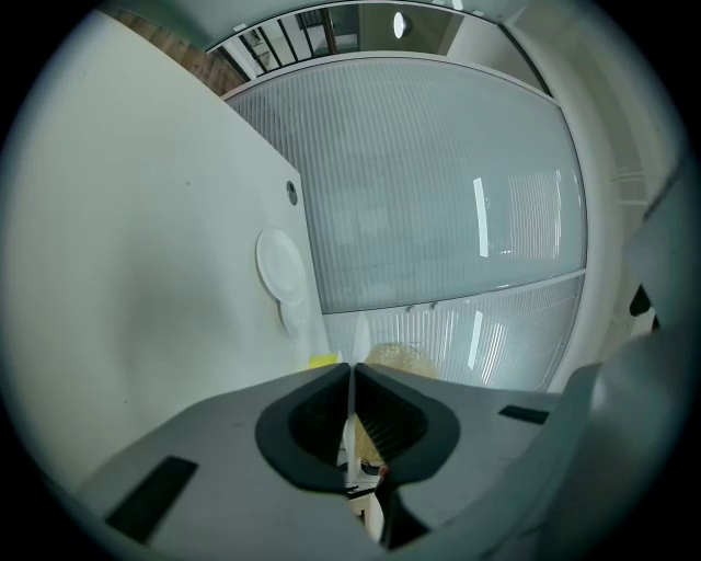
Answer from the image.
The spot at pixel (446, 144) is how far from the camera? Measure in centimeters. Digits only.
Answer:
44.7
Of the spot at pixel (254, 354) and the spot at pixel (295, 316), which one is farther from the camera?
Answer:
spot at pixel (295, 316)
From where this photo was taken, how far away is the spot at pixel (481, 324)? Measure in centimeters. Digits only.
Answer:
58.6
I'd like to know which is nearer the camera: the spot at pixel (248, 140) or the spot at pixel (219, 189).
Answer:
spot at pixel (219, 189)
How far away does the spot at pixel (427, 135) sit from the point where this was shot? Measure in centimeters. Digits only.
Answer:
44.6
